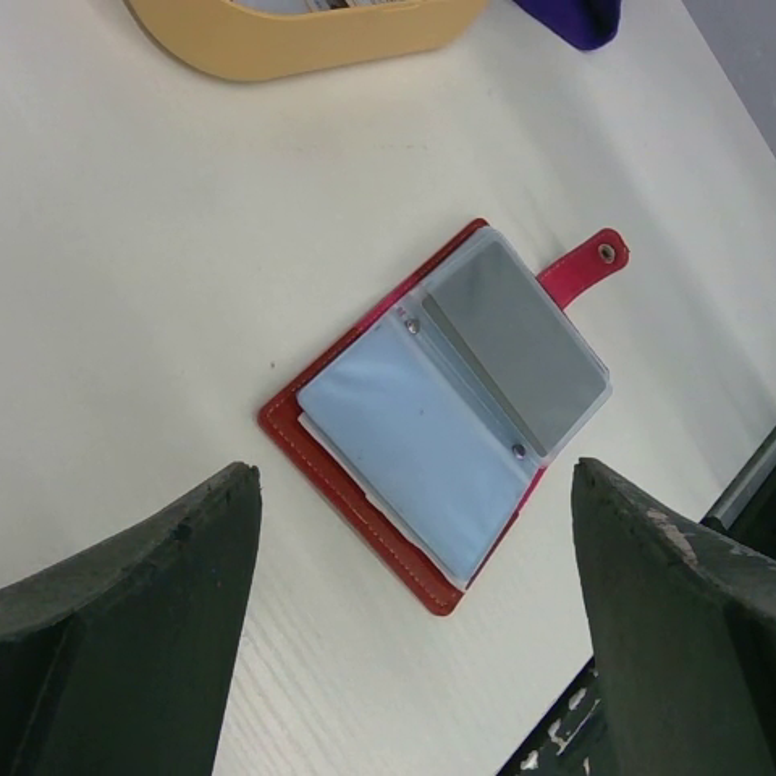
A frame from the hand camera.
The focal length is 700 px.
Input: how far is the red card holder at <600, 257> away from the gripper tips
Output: About 221 mm from the red card holder at <600, 257>.
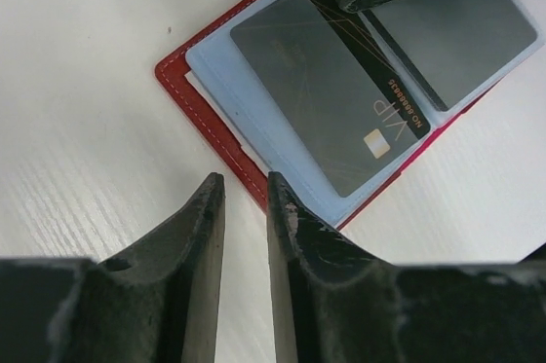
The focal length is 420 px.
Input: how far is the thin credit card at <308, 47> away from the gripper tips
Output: About 68 mm from the thin credit card at <308, 47>.
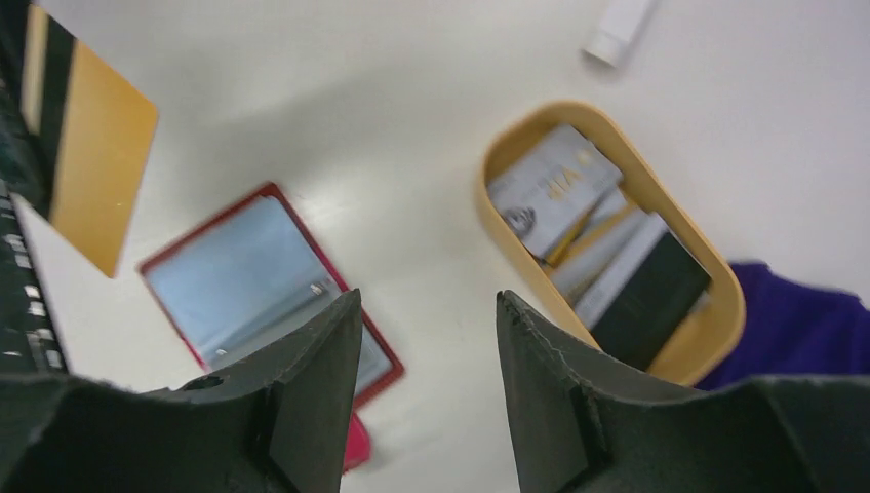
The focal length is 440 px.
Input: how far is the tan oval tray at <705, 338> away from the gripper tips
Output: About 224 mm from the tan oval tray at <705, 338>.
